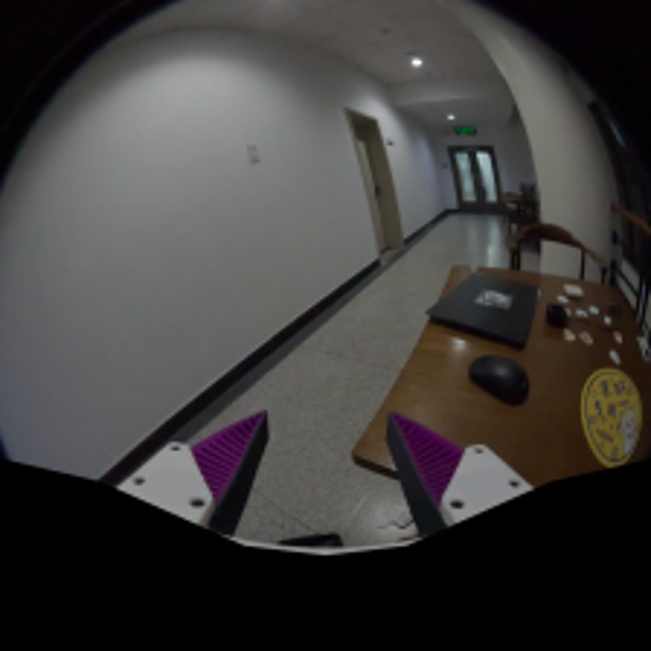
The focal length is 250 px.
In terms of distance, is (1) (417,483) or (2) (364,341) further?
(2) (364,341)

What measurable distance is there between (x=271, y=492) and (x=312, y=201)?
7.030ft

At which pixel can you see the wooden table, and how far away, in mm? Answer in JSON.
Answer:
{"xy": [437, 373], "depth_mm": 381}

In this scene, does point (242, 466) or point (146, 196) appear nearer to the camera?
point (242, 466)

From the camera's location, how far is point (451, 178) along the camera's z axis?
5.336 meters

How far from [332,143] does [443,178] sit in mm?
5013

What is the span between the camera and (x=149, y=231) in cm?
108.2

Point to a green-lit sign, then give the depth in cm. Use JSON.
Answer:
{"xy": [460, 129], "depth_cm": 434.1}

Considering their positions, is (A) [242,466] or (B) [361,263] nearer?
(A) [242,466]

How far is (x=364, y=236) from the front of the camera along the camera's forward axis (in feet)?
9.149

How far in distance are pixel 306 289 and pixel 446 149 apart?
6125mm

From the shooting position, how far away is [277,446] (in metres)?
1.203

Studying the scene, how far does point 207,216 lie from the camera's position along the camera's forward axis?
135.3cm

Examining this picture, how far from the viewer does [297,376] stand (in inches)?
66.14

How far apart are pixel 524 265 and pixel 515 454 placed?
3.397 meters

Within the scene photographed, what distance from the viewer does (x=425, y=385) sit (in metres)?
0.365

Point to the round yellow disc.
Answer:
[608,411]

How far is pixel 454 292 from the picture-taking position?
57.7 cm

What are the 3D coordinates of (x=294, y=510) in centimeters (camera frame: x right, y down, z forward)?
(-13.3, 79.4, 86.8)

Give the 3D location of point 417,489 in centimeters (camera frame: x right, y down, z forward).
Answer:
(3.7, 6.7, 8.3)
